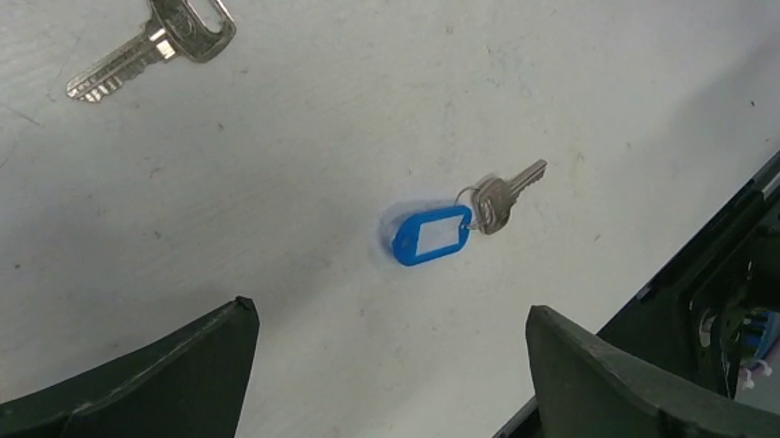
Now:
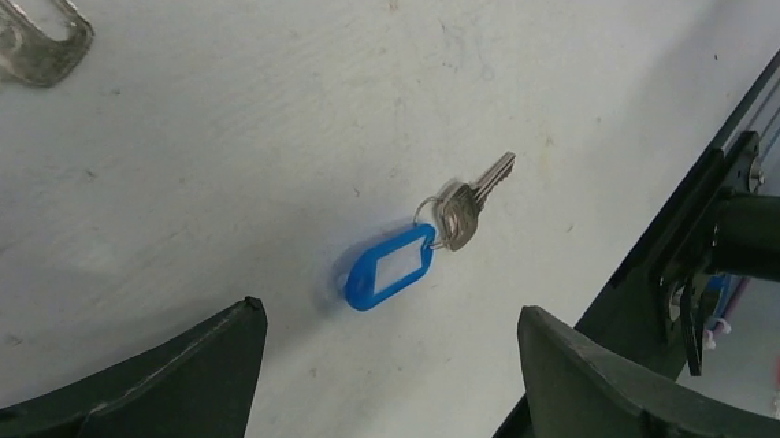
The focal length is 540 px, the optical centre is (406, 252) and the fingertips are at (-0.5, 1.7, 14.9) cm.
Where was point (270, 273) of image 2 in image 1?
[336, 220]
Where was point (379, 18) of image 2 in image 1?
[437, 39]
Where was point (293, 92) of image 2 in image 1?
[366, 87]
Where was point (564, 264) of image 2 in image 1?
[590, 270]
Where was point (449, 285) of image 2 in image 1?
[482, 264]
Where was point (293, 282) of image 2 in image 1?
[353, 231]
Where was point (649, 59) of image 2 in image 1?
[681, 97]
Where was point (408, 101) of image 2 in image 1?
[456, 106]
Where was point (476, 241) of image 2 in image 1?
[507, 230]
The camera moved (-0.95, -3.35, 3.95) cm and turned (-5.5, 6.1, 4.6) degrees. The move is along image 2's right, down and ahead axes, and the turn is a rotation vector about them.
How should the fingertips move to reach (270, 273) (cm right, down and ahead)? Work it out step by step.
Same point in image 1: (336, 220)
Lens distortion: small
Without the rotation = (336, 220) rotated by (5.5, -6.1, -4.6) degrees = (271, 175)
Shift in y = 175 - 273 = -98 px
Pixels from centre = 175 - 252 = -77 px
Depth = (focal length * move down - pixels from centre * move ahead) / shift = (540 * (-3.35) - (-77) * 3.95) / (-98) = (-1809 - (-304.15)) / (-98) = -1504.85 / (-98) = 15.4 cm
Right of the camera = (x - centre x) * depth / focal length = (270 - 406) * 15.4 / 540 = -3.9 cm
Down from the camera = (y - centre y) * depth / focal length = (273 - 252) * 15.4 / 540 = 0.6 cm
Offset = (right, down, depth) - fingertips = (-3.9, 0.6, 15.4) - (-0.5, 1.7, 14.9) = (-3.4, -1.1, 0.5) cm
Would the fingertips close on that exact spot? maybe
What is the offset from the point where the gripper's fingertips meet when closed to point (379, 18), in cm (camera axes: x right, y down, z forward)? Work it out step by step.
Same point in image 1: (437, 39)
Lens distortion: small
Without the rotation = (437, 39) rotated by (5.5, -6.1, -4.6) degrees = (359, -23)
Shift in y = -23 - 18 = -41 px
Pixels from centre = -23 - 252 = -275 px
Depth = (focal length * move down - pixels from centre * move ahead) / shift = (540 * (-3.35) - (-275) * 3.95) / (-41) = (-1809 - (-1086.25)) / (-41) = -722.75 / (-41) = 17.6 cm
Right of the camera = (x - centre x) * depth / focal length = (379 - 406) * 17.6 / 540 = -0.9 cm
Down from the camera = (y - centre y) * depth / focal length = (18 - 252) * 17.6 / 540 = -7.6 cm
Offset = (right, down, depth) - fingertips = (-0.9, -7.6, 17.6) - (-0.5, 1.7, 14.9) = (-0.4, -9.3, 2.7) cm
Would the fingertips close on that exact spot? no
